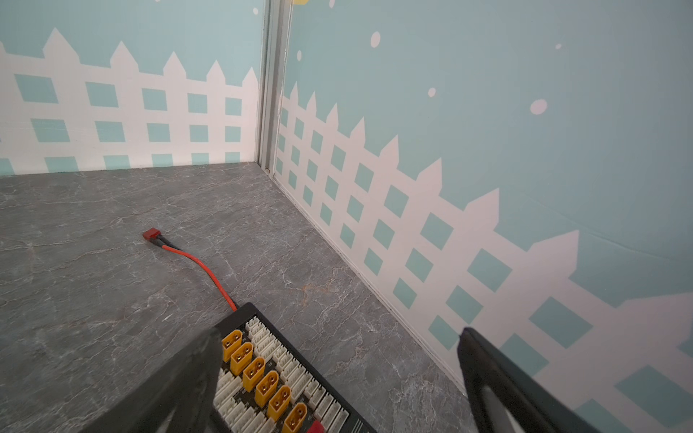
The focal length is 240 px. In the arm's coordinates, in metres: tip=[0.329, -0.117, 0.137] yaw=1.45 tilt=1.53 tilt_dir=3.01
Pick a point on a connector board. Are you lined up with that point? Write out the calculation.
Connector board: at (285, 374)
Where the gripper would land if lowered straight down: below the picture
Gap right in the picture ≈ -0.025 m
Gap up in the picture ≈ 0.045 m
Picture right, in the arm's axes = (cos(yaw), sin(yaw)) = (cos(1.45), sin(1.45)) = (0.121, 0.993)
Picture up, in the arm's axes = (-sin(yaw), cos(yaw)) = (-0.993, 0.121)
Move = gap right * picture right + gap up * picture up = -0.025 * (0.121, 0.993) + 0.045 * (-0.993, 0.121) = (-0.048, -0.019) m
Target = tip + move = (0.329, -0.117) + (-0.048, -0.019) = (0.281, -0.136) m
Length of the move = sqrt((-0.048)^2 + (-0.019)^2) = 0.052 m
Lined up (within 0.02 m)? 0.052 >= 0.02, so no
